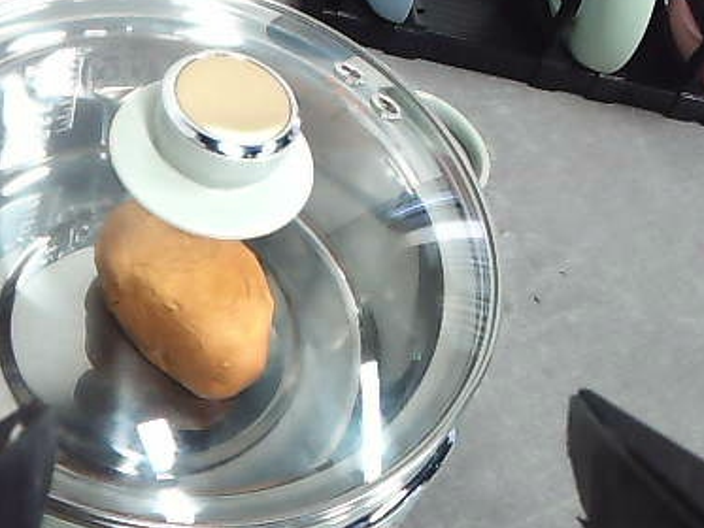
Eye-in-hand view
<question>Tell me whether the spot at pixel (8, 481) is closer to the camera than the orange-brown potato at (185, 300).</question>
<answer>yes</answer>
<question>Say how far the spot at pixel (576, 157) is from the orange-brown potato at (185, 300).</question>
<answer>38.6 cm</answer>
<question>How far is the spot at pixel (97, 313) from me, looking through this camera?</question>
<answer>39.1 cm</answer>
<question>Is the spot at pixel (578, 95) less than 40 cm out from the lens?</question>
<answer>no</answer>
